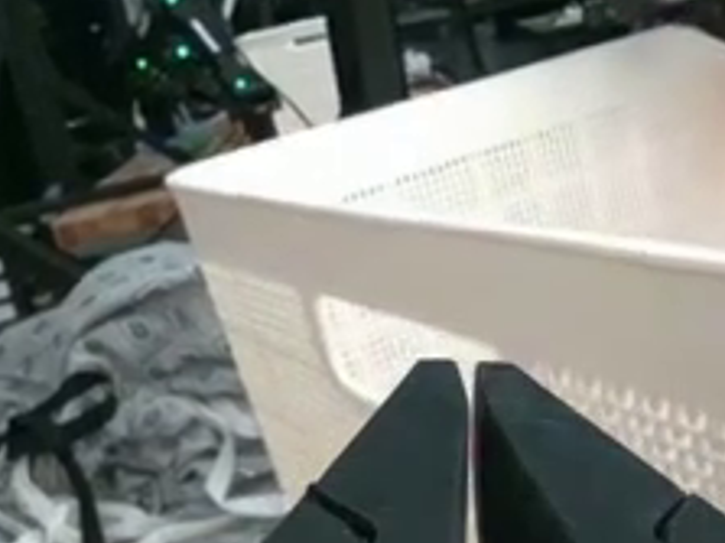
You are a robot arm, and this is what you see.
Work out whether the spot at <355, 297> or the spot at <707, 183> is the more distant one.
A. the spot at <355, 297>
B. the spot at <707, 183>
B
Estimate the camera's range to the spot at <573, 268>.
A. 6.5 inches
B. 10.6 inches
C. 17.2 inches
D. 27.9 inches
A
What depth does the camera see the spot at <450, 144> at?
A. 65.3 inches
B. 16.3 inches
C. 32.6 inches
B
How far is the spot at <349, 281> from me, looking through this camera?
A. 6.2 inches
B. 22.6 inches
C. 14.6 inches
D. 9.5 inches
D
What's the range from the camera to the spot at <105, 271>?
A. 128.3 inches
B. 280.5 inches
C. 58.7 inches
D. 26.8 inches
D
